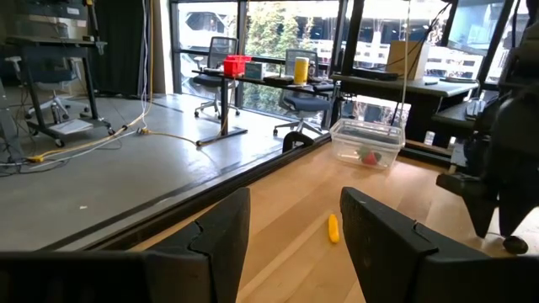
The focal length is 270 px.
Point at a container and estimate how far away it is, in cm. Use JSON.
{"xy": [367, 142], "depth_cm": 60.1}
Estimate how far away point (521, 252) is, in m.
0.39
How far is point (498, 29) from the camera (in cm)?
119.5
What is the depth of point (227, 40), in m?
3.64
